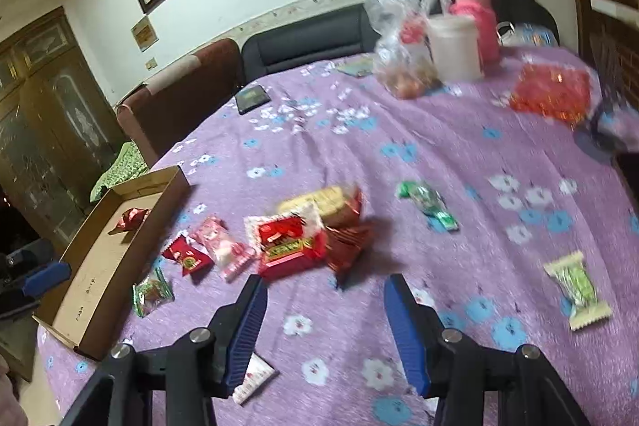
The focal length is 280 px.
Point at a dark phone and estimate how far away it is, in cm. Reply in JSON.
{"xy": [250, 98], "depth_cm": 63.5}
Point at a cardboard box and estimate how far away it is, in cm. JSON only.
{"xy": [95, 284], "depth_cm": 29.3}
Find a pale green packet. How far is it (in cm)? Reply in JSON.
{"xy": [563, 267], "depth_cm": 13.6}
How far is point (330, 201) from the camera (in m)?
0.26
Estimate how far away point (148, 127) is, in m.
1.24
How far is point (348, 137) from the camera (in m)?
0.35
